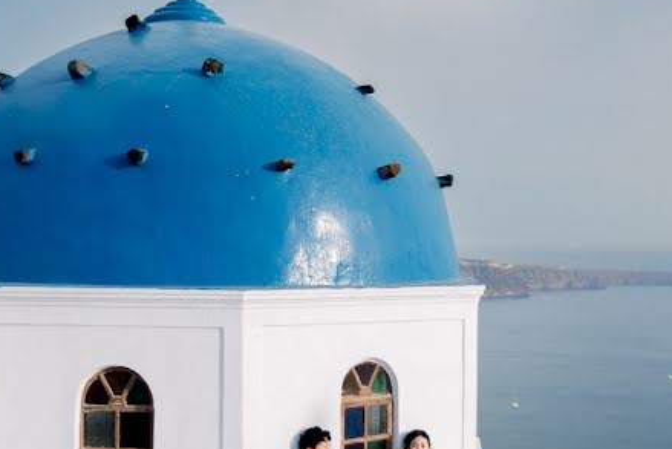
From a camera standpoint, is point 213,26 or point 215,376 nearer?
point 215,376

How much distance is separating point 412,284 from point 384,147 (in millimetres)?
1191

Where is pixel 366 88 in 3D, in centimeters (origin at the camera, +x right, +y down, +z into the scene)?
(27, -122, 841)

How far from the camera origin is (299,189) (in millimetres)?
6931

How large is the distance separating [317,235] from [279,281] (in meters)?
0.48

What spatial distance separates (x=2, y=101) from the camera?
7.74 metres

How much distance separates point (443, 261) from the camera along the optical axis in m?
8.01

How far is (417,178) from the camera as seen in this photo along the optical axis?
802 centimetres

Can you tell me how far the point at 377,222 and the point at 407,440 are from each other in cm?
164

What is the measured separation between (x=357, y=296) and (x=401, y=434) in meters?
1.19

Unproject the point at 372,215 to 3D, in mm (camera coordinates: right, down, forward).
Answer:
(283, -73, 7297)

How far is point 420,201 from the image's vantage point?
311 inches

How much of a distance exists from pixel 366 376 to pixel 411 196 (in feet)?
5.17

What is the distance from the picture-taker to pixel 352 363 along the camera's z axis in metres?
6.85

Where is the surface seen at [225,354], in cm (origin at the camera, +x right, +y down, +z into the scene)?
(-74, 87, 637)

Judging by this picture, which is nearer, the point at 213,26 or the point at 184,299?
the point at 184,299

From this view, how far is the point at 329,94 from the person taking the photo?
777 centimetres

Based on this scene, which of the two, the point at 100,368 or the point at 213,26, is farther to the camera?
the point at 213,26

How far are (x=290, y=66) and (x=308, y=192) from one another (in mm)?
1437

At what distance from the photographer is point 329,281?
22.6 ft

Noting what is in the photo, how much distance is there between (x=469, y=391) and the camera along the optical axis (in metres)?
7.56
